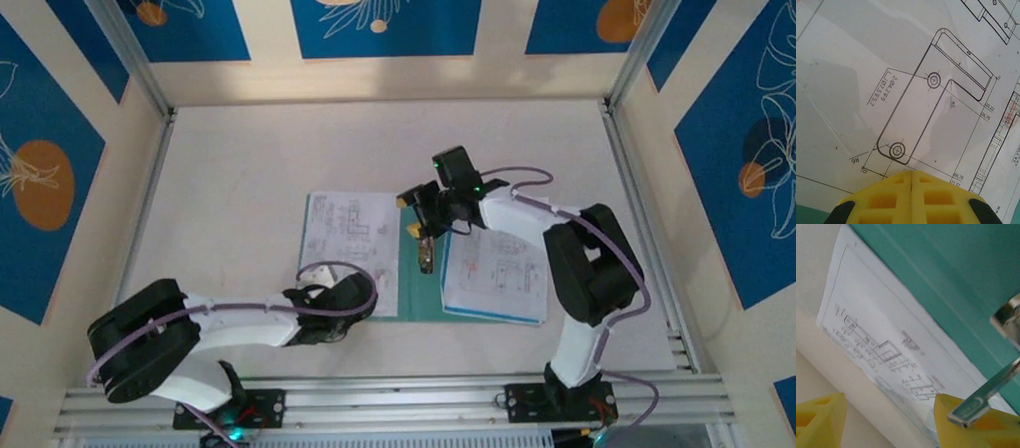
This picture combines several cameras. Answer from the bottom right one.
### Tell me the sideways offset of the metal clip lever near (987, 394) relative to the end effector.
Right by 3.5 cm.

